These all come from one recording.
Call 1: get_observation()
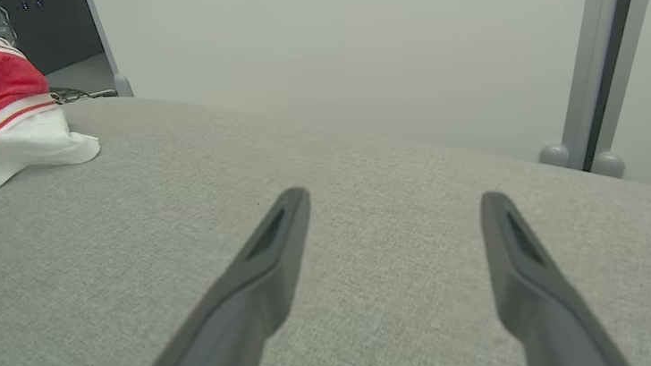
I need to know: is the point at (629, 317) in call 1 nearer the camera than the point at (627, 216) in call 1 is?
yes
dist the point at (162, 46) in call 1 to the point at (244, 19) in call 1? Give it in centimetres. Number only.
25.0
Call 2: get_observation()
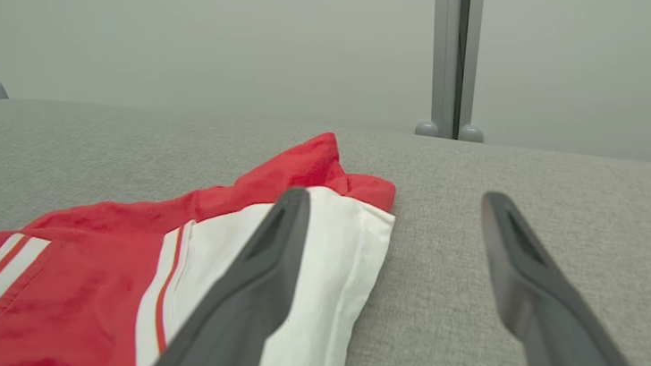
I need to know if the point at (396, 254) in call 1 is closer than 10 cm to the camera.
no
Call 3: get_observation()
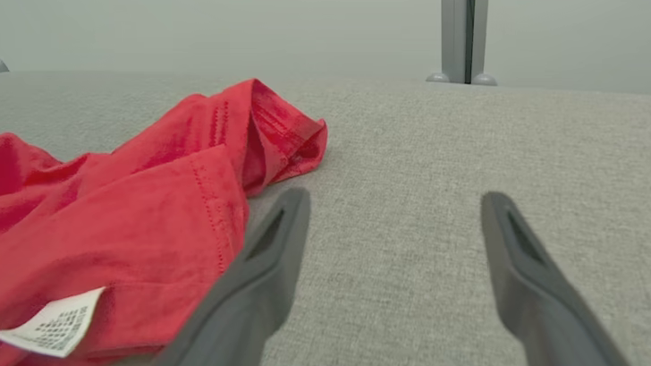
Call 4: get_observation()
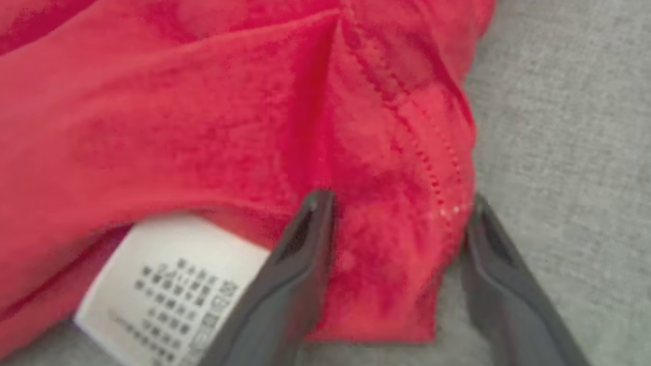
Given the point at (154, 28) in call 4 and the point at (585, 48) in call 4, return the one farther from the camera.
point at (154, 28) in call 4
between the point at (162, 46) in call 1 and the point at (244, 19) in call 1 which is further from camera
point at (162, 46) in call 1
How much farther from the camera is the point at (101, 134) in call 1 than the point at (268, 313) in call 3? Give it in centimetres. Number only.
37.3
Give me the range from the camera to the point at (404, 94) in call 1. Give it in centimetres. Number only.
66.4
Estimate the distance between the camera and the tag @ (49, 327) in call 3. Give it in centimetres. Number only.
16.6
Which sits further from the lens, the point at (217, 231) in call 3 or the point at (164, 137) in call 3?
point at (164, 137) in call 3
